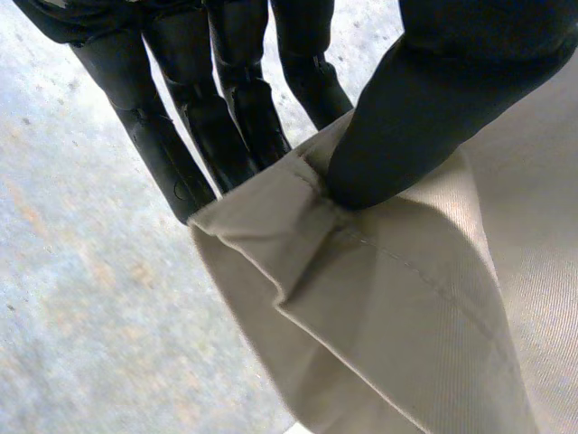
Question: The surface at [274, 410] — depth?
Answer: Its depth is about 67.6 centimeters.

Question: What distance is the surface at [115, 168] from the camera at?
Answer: The surface at [115, 168] sits about 65.6 centimeters away.

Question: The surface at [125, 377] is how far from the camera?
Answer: 61.3 centimeters, roughly.

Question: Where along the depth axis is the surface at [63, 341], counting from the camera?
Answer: Maybe 59.5 centimeters.

